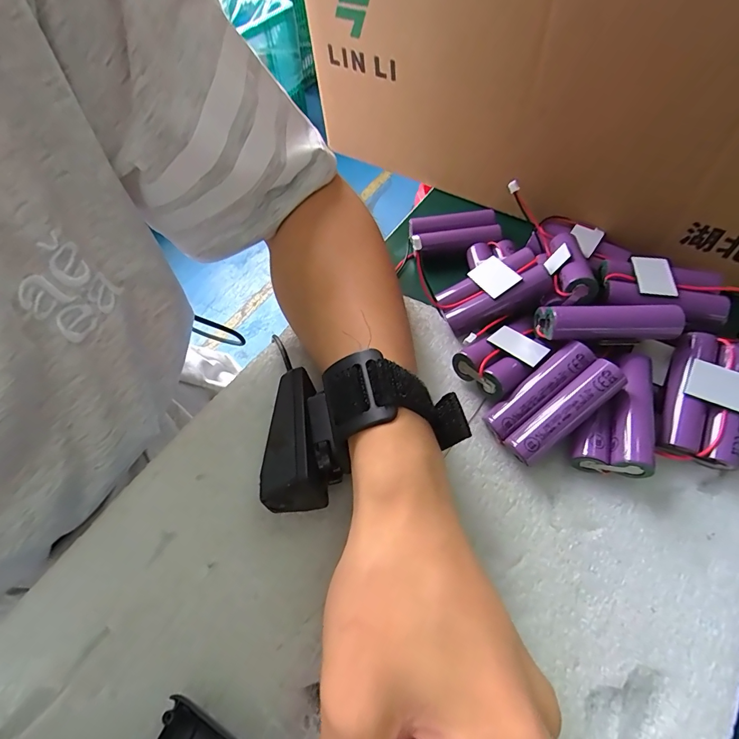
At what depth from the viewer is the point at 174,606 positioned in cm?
18.9

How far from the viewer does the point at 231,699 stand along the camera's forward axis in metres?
0.17

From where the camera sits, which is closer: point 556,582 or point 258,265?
point 556,582

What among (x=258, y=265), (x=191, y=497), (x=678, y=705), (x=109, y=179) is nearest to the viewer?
(x=678, y=705)

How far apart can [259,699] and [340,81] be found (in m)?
0.42

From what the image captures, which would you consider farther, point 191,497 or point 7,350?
point 191,497

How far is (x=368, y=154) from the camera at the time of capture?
1.242ft

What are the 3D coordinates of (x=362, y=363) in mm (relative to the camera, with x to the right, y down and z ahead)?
(-3, -2, 174)

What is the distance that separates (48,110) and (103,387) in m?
0.13

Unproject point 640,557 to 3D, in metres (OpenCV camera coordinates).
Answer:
(0.127, 0.088, 0.189)

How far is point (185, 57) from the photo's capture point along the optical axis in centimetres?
18.1

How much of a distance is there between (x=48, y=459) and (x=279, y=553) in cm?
14.5

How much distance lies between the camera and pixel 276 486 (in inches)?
7.38

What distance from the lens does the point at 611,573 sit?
0.614 ft

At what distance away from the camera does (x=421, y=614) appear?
123mm

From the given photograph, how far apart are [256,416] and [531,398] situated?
156mm

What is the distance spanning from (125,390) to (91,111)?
0.472ft

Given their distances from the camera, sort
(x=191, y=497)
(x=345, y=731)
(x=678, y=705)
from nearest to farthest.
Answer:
(x=345, y=731) → (x=678, y=705) → (x=191, y=497)

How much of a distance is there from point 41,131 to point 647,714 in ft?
1.12

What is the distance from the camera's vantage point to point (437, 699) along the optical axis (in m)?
0.11

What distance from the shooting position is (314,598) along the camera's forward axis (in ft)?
0.62

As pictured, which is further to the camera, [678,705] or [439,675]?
[678,705]

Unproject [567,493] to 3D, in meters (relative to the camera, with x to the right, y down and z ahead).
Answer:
(0.101, 0.064, 0.207)
